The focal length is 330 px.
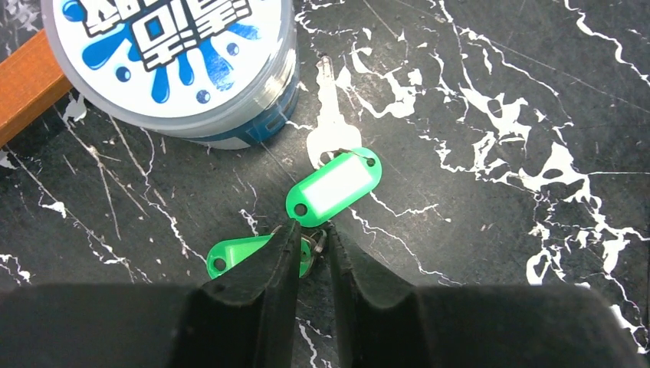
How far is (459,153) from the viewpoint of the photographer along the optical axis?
158 millimetres

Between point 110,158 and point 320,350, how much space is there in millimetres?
135

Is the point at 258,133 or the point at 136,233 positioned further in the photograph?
the point at 136,233

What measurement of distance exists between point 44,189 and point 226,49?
0.130 meters

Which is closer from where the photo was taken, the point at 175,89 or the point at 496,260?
the point at 175,89

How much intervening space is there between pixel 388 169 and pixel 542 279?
94 millimetres

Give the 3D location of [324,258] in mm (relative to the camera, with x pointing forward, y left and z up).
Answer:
(158, -3, -34)

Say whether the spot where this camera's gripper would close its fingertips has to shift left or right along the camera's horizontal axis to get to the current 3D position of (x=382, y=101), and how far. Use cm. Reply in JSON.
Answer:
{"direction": "right", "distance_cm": 3.2}

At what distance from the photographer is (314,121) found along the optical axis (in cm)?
15.6

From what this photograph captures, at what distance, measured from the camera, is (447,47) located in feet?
0.513

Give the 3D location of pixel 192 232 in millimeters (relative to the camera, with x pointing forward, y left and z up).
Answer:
(156, 59, -21)

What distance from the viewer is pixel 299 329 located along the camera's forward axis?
0.521 ft

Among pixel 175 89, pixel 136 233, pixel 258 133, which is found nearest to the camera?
pixel 175 89

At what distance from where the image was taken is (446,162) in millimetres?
158

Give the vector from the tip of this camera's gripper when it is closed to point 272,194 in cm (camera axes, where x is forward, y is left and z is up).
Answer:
(0.7, 1.9, 1.4)

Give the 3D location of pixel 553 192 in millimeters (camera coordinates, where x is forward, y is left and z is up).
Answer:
(160, -115, -3)

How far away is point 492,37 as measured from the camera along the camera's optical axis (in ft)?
0.515

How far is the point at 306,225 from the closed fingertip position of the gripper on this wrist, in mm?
7

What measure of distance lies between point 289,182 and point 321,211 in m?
0.021

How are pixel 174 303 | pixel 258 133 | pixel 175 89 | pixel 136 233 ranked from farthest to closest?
pixel 136 233, pixel 258 133, pixel 175 89, pixel 174 303

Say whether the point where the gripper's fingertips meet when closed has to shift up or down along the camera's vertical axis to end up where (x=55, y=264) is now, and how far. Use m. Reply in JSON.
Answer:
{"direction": "down", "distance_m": 0.019}

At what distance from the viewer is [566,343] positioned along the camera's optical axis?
30 millimetres

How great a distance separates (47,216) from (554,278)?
24.6 centimetres

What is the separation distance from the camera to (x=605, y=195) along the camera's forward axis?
6.35 inches

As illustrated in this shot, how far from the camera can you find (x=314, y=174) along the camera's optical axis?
15.2cm

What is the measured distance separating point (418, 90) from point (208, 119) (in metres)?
0.106
